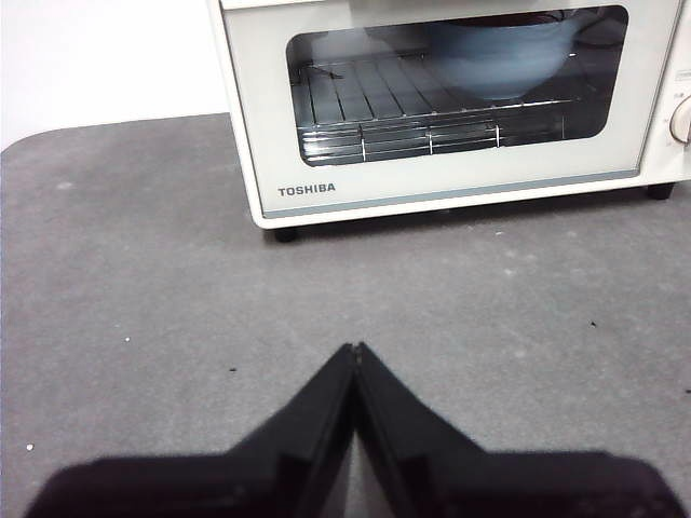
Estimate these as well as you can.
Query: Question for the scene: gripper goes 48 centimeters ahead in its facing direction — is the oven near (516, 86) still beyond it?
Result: no
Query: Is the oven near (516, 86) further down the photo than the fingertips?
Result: no
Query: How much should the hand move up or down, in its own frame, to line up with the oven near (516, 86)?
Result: 6.4 centimeters up
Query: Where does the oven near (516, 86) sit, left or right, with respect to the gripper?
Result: right
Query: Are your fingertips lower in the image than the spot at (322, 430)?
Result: no
